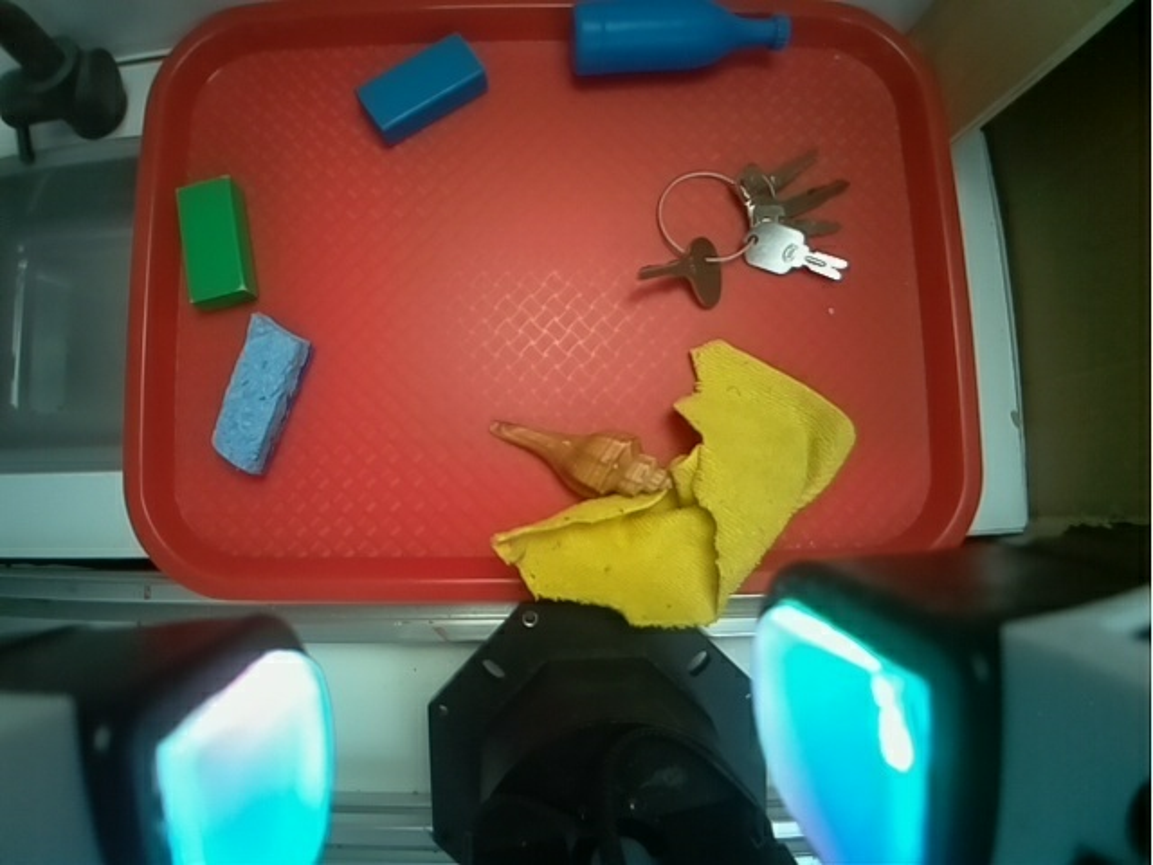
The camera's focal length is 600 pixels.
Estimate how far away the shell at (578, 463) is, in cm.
29.0
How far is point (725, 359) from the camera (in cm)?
28.6
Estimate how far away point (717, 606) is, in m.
0.26
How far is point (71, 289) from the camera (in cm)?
29.2
